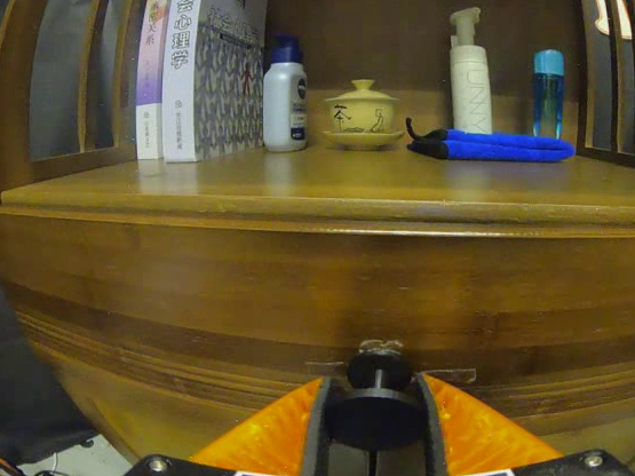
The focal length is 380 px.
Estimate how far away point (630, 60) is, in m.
0.311
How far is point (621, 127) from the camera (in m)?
0.354
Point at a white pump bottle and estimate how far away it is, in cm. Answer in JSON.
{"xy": [469, 77], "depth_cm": 37.2}
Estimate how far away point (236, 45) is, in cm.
32.9
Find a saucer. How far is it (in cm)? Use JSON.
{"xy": [365, 142], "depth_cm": 36.7}
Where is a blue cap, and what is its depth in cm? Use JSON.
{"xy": [287, 52], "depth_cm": 33.3}
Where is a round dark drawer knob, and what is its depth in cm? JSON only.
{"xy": [375, 415], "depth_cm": 11.4}
